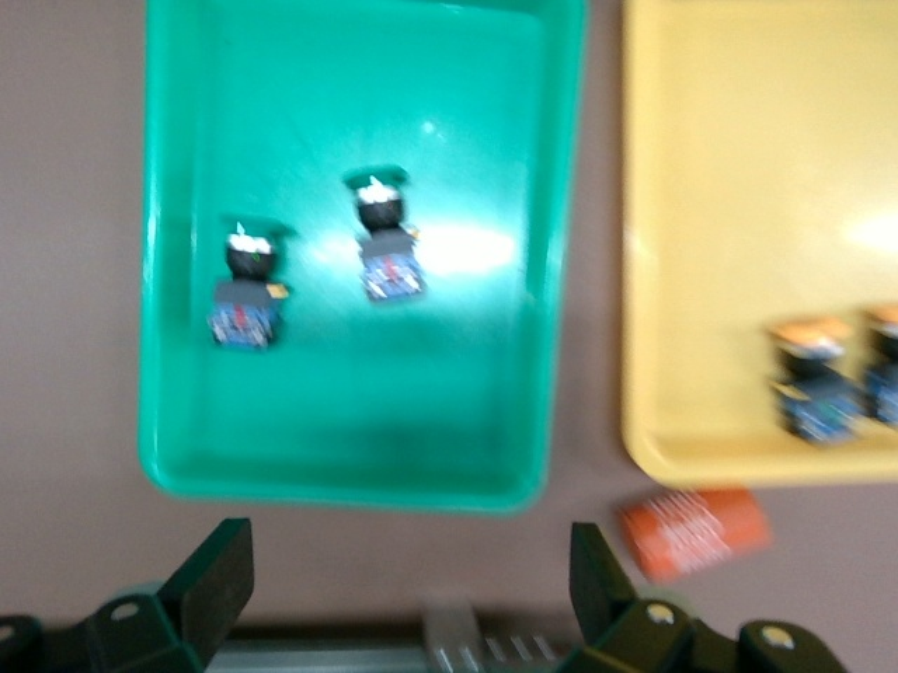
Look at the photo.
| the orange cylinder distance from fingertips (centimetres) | 25.2 |
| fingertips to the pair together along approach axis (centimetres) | 18.9 |
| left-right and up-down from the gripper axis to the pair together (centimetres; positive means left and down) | [-25.1, -1.0] |
